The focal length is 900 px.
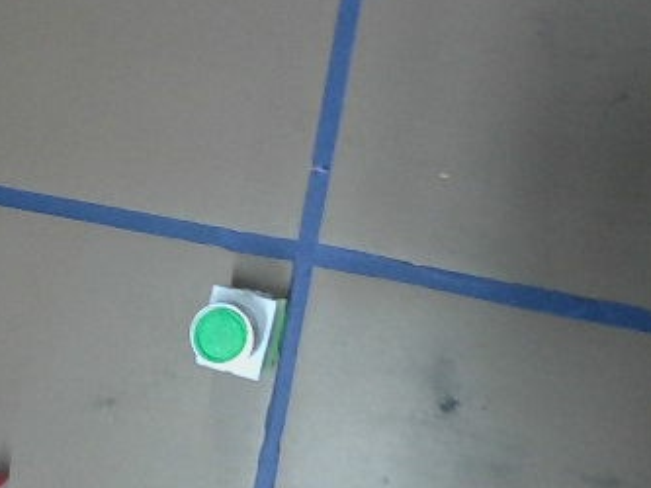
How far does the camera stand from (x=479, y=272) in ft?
1.37

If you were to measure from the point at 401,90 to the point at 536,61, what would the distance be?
0.06 metres

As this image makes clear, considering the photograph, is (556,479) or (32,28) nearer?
(556,479)

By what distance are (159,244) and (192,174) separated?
0.04m

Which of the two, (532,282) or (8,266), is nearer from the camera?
(532,282)

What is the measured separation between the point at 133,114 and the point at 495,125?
0.17 metres

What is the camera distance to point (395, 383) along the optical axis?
420mm

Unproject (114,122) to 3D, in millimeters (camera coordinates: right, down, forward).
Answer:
(-103, -59, 441)

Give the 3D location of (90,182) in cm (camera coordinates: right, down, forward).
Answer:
(-11.5, -3.0, 44.2)

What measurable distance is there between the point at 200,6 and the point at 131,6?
34 mm

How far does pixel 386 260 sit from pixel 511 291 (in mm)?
58

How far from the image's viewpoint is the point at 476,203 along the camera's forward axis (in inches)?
16.48

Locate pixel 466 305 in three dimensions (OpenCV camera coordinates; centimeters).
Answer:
(6.4, 2.8, 41.8)

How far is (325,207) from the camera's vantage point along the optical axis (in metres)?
0.43

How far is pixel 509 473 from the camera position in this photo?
41.3 cm

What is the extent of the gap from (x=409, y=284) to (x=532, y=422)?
8.4 centimetres

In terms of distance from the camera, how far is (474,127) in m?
0.42

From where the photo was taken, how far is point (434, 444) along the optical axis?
0.42m

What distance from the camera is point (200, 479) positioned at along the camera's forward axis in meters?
0.43

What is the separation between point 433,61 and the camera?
42.3cm
